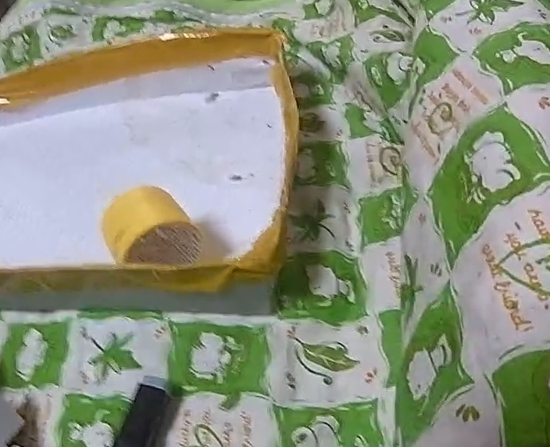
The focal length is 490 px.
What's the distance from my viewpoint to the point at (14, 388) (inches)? 8.0 in
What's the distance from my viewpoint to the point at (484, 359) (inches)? 4.1 in
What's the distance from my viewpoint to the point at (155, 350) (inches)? 8.0 in
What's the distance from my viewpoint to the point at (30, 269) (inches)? 7.7 in
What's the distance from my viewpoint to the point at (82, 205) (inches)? 11.1 in
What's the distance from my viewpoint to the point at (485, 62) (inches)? 6.3 in
